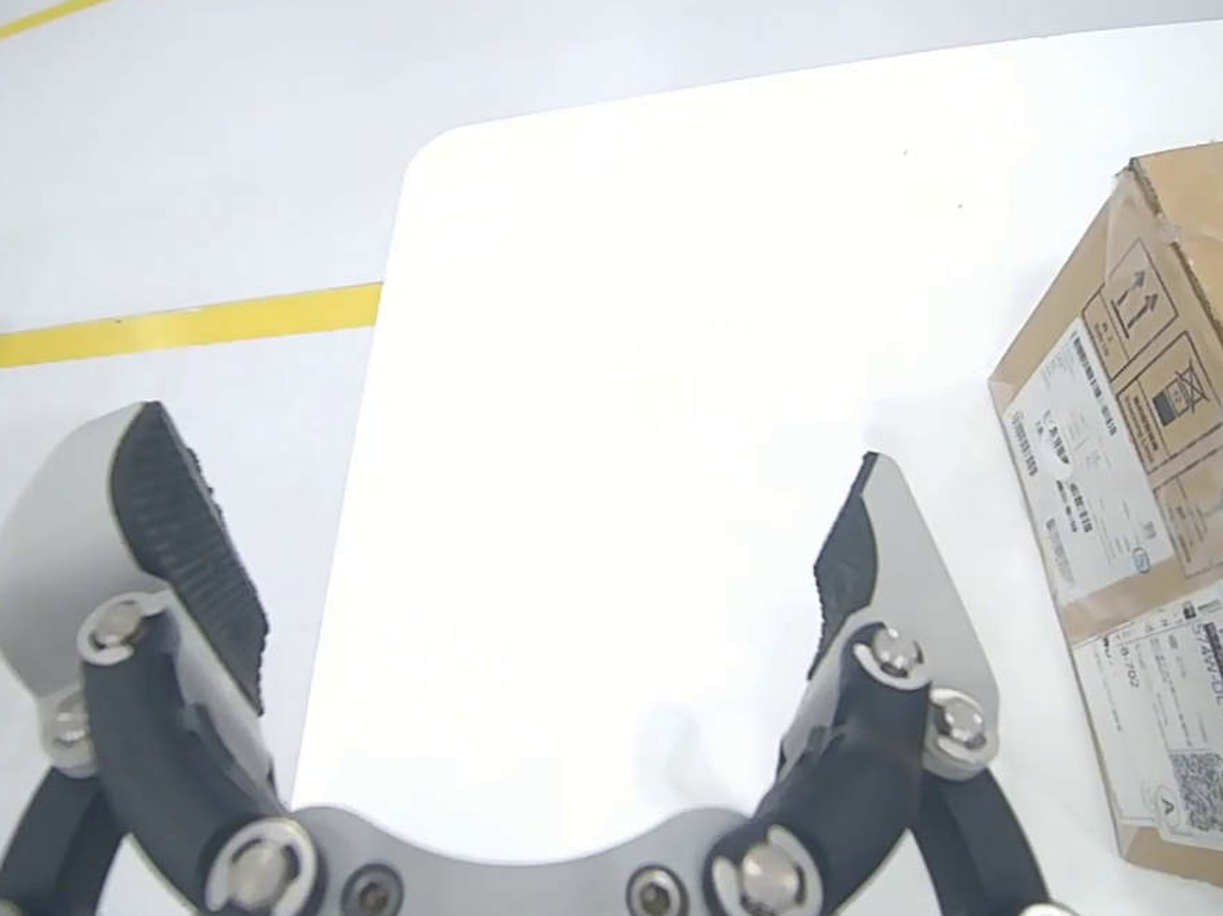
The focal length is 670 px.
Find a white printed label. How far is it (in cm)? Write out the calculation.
Position in the image: (1097, 514)
Edge pixels: (1036, 372), (1118, 579)
Size in pixels = sqrt((1118 - 1036)^2 + (579 - 372)^2) = 223 px
Actual size: about 9.6 cm
Distance = focal length * actual size / size in pixels = 670 * 9.6 / 223 = 28.8 cm
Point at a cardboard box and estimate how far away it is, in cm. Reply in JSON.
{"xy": [1215, 402], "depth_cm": 19.5}
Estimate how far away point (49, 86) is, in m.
1.98
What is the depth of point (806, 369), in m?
0.39
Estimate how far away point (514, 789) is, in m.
0.34
